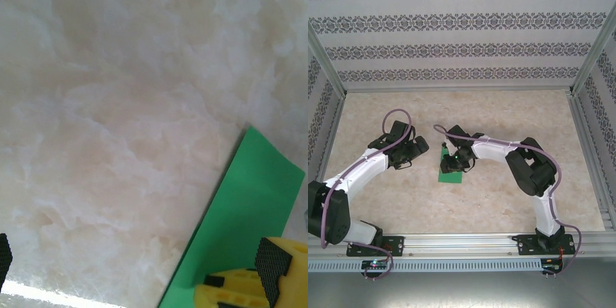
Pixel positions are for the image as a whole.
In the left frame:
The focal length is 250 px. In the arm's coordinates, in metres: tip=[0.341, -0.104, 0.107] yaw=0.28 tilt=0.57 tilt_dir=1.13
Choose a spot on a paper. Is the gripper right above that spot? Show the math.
Paper: at (244, 212)
Where the gripper would land: (82, 198)
Error right in the picture ~ 0.151 m
Error up in the picture ~ -0.024 m
Picture right, in the arm's axes = (cos(yaw), sin(yaw)) = (cos(0.28), sin(0.28)) = (0.961, 0.276)
Picture up, in the arm's axes = (-sin(yaw), cos(yaw)) = (-0.276, 0.961)
Move = error right * picture right + error up * picture up = 0.151 * (0.961, 0.276) + (-0.024) * (-0.276, 0.961) = (0.152, 0.019) m
New position = tip + move = (0.341, -0.104) + (0.152, 0.019) = (0.493, -0.085) m
Distance to move = sqrt(0.152**2 + 0.019**2) = 0.153 m
Lined up (within 0.02 m)? 0.153 >= 0.02, so no
